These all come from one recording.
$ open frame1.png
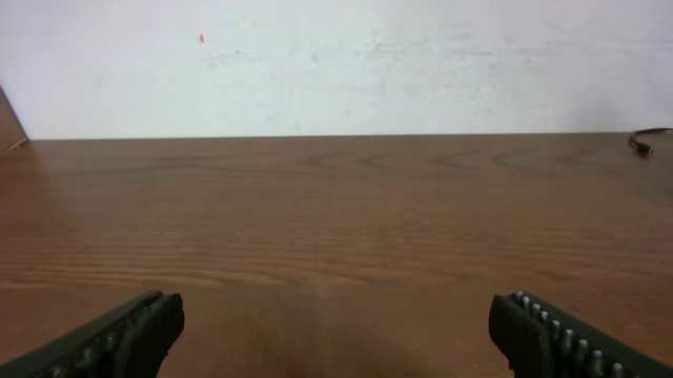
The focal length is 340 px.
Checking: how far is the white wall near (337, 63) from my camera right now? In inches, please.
21.9 inches
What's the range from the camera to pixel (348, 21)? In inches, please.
20.6 inches
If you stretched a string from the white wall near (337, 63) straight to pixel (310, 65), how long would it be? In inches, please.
1.7 inches
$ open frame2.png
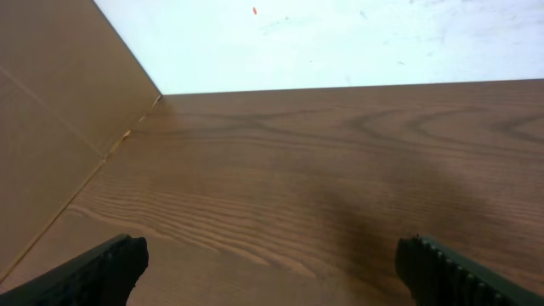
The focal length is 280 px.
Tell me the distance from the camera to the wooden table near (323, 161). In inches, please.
16.7 inches
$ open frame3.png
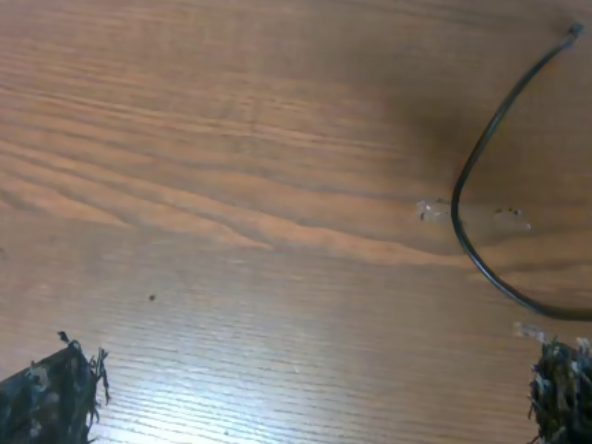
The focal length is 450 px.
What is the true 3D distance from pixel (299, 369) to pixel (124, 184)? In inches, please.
7.3 inches
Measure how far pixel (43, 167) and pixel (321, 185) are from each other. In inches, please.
8.3 inches
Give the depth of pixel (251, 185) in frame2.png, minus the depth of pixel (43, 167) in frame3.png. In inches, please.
3.9 inches
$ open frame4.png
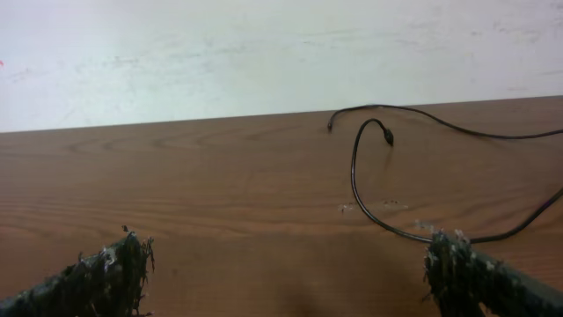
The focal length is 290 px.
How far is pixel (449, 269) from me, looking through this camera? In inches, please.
3.2 inches
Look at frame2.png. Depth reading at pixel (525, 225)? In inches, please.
11.3 inches
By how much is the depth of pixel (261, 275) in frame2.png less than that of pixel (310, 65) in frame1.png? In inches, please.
8.6 inches
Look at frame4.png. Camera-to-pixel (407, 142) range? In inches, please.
18.5 inches
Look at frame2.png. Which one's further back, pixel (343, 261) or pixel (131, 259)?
Pixel (343, 261)
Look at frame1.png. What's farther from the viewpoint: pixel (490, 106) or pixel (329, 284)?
Pixel (490, 106)
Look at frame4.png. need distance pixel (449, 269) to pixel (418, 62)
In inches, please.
21.8 inches
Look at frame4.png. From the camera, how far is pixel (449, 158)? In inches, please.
16.4 inches
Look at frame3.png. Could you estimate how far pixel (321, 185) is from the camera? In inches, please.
12.8 inches
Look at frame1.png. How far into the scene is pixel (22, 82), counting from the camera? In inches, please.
22.3 inches
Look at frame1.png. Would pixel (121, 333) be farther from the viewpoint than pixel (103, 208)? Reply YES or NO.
NO
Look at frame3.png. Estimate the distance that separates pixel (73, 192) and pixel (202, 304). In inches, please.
5.1 inches
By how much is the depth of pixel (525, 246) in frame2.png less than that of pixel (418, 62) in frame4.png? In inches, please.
10.6 inches
